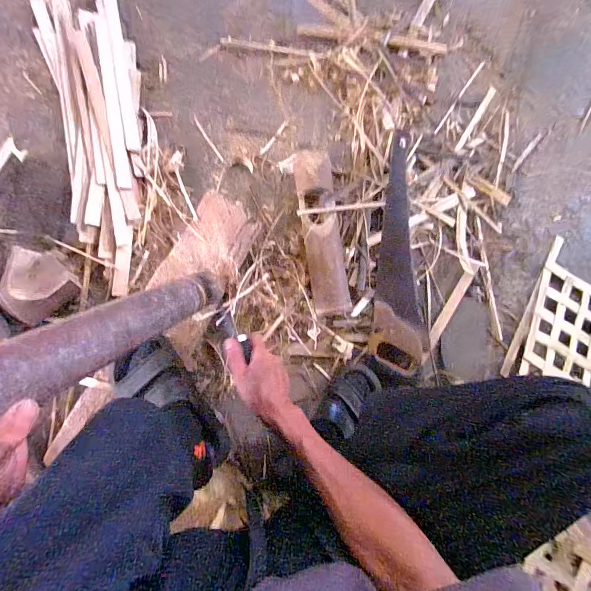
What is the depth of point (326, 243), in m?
0.62
